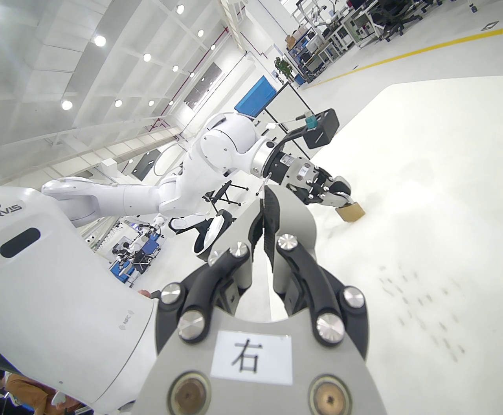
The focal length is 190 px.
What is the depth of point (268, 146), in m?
0.34
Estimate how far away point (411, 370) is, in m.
0.17
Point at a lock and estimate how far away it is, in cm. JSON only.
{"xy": [351, 212], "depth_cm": 33.7}
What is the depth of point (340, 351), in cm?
5.2
